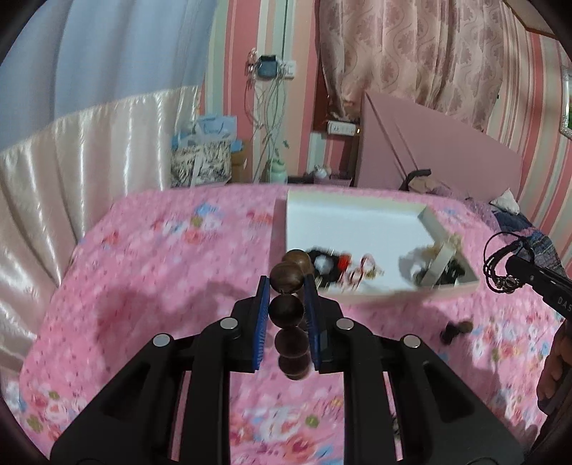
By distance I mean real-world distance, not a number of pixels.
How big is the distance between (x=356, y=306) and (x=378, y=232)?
0.602 ft

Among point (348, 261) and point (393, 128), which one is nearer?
point (348, 261)

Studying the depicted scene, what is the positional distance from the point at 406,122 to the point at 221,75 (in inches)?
37.39

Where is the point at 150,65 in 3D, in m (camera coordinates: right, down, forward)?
(-0.323, -0.390, 0.345)

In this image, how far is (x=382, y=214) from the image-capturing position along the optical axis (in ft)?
1.462

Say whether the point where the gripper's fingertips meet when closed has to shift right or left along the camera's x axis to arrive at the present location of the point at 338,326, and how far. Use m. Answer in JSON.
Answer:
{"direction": "right", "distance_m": 0.019}

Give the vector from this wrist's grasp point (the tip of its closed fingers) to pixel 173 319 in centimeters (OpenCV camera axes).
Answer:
(-12.9, 7.1, 8.7)

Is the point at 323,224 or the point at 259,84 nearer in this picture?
the point at 323,224

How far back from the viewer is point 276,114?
968 mm

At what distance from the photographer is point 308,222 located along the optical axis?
40.0 centimetres

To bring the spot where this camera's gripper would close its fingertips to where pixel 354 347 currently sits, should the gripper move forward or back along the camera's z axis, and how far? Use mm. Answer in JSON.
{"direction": "back", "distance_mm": 70}

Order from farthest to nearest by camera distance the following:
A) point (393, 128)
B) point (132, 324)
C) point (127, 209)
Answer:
point (393, 128), point (127, 209), point (132, 324)

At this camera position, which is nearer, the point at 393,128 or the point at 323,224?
the point at 323,224

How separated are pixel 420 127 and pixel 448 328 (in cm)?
114.1

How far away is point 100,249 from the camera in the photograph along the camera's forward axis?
27.7 centimetres

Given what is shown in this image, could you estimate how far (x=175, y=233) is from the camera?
327 millimetres

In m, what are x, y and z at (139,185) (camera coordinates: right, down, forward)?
(-0.385, -0.112, 0.483)

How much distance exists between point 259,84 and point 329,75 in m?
0.329

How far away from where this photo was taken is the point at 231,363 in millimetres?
60

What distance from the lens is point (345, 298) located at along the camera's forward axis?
249mm

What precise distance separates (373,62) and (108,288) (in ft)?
4.084

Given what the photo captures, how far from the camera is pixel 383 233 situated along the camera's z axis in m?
0.392

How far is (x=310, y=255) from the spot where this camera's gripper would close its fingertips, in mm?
181

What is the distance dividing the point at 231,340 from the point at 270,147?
108.5 cm

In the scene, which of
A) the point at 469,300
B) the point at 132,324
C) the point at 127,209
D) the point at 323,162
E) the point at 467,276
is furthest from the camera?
the point at 323,162

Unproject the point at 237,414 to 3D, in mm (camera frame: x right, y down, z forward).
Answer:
(-44, 171, 147)

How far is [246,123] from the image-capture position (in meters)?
0.980
